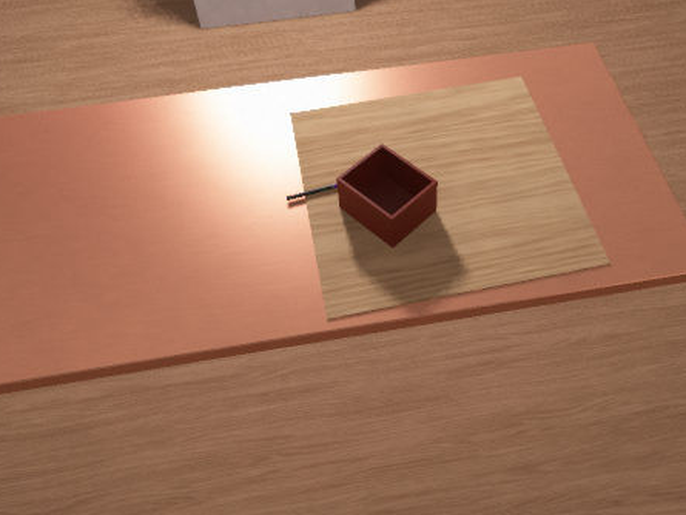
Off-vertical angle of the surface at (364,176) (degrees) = 1
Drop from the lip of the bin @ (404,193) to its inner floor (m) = 0.06
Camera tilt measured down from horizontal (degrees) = 54
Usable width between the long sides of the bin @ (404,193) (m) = 0.09
